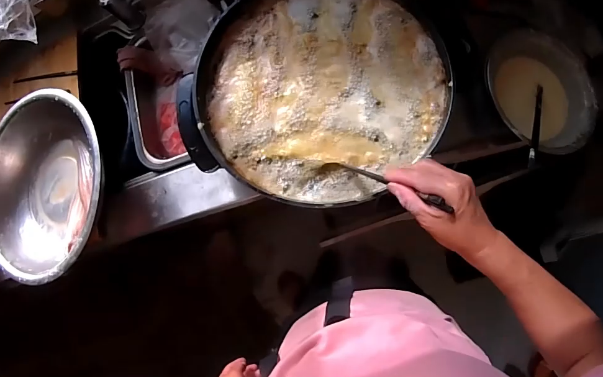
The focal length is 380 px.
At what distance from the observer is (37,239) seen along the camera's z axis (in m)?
0.659

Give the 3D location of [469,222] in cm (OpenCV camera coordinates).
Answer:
(17.2, 3.2, 36.4)

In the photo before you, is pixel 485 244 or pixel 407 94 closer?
pixel 485 244

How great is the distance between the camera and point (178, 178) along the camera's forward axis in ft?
2.207

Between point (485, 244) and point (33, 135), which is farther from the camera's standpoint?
point (33, 135)

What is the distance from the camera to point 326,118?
0.557m

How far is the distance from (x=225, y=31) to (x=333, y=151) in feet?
0.897

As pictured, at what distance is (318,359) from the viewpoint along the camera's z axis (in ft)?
1.172

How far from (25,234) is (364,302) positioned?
2.278 feet

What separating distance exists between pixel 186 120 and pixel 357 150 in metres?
0.264

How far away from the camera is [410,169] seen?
0.393 m

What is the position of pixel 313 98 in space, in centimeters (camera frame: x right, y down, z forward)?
(1.8, -13.6, 56.4)

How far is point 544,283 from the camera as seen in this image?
1.113 ft

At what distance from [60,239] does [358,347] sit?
2.100 ft

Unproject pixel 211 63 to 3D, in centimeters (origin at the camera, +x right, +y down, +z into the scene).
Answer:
(-14.6, -20.4, 58.7)

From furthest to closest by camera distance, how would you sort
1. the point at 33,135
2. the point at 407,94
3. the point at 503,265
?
the point at 33,135, the point at 407,94, the point at 503,265

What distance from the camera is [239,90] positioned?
0.577 m

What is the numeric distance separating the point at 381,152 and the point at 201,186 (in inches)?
12.57

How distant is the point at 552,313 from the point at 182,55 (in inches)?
28.86

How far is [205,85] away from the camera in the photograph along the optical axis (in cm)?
58.2

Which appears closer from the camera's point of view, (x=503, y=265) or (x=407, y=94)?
(x=503, y=265)

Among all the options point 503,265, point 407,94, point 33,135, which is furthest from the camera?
point 33,135

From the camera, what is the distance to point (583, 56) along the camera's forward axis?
55.7cm
